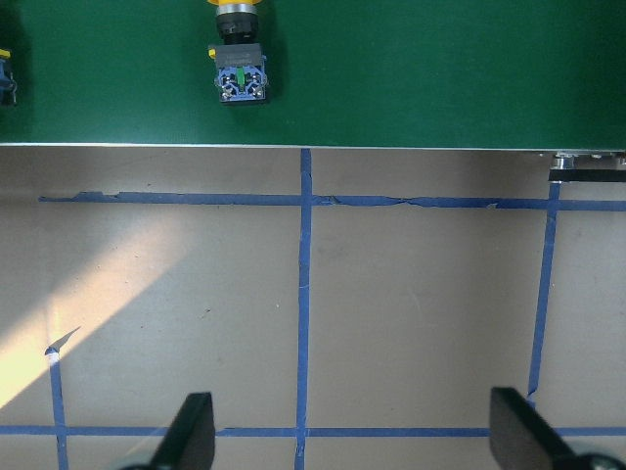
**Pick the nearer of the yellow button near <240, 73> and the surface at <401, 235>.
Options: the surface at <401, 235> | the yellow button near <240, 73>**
the yellow button near <240, 73>

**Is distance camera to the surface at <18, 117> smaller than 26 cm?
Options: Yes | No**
No

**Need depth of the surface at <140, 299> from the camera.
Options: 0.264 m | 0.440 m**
0.440 m

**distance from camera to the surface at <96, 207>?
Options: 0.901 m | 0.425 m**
0.425 m

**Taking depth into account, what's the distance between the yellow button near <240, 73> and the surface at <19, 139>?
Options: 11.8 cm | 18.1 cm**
18.1 cm

